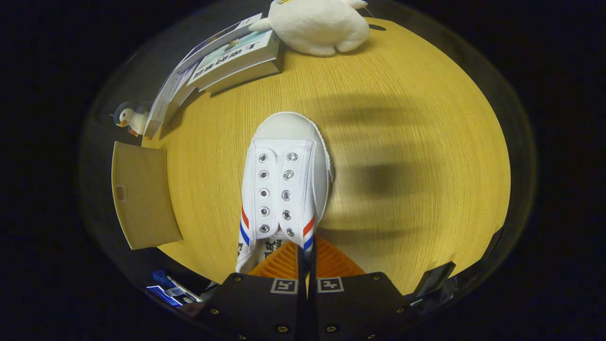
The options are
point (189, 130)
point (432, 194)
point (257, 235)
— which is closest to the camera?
point (257, 235)

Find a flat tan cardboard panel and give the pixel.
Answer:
(142, 194)

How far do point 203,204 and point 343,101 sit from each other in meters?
0.291

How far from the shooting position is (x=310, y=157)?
126 millimetres

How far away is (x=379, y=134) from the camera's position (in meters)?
0.164

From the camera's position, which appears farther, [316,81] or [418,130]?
[316,81]

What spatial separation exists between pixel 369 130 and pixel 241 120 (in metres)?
0.185

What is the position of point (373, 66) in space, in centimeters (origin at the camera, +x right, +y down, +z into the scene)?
(10.0, -19.5, 16.5)

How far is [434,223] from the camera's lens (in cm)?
14.2

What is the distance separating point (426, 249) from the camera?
14.1 centimetres

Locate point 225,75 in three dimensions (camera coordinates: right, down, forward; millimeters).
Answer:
(-134, -188, 172)

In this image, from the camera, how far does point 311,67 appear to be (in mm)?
187

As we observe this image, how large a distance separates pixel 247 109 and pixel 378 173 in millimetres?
214

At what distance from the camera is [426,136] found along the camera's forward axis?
0.149m

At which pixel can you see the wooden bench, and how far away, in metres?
(426,118), 0.148 metres

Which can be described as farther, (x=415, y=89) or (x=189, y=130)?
(x=189, y=130)

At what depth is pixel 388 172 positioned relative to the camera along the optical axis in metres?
0.161

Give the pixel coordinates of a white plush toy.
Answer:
(317, 23)

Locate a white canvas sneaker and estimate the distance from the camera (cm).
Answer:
(282, 189), 12.6 cm

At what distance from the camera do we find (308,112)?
7.29 inches

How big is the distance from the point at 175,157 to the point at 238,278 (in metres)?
0.353
